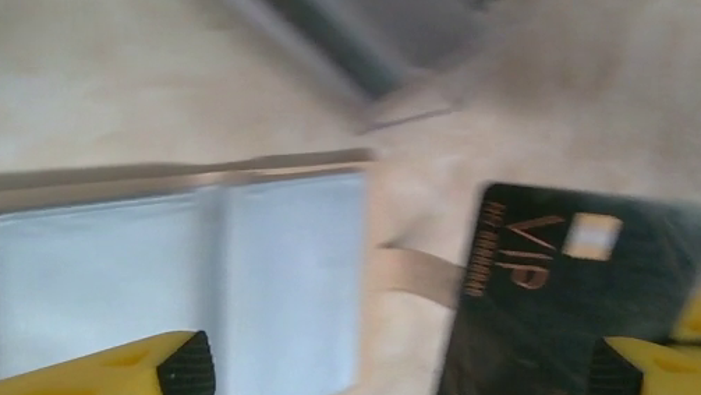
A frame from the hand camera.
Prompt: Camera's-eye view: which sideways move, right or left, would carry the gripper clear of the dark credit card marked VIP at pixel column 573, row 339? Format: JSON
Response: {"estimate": "left"}

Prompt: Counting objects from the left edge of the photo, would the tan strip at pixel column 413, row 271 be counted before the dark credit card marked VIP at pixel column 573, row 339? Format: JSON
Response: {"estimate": "yes"}

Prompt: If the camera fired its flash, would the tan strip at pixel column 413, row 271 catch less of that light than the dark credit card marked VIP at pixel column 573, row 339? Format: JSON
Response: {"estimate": "yes"}

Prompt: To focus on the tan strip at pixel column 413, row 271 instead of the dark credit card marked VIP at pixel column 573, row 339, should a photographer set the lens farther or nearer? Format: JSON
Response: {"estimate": "farther"}

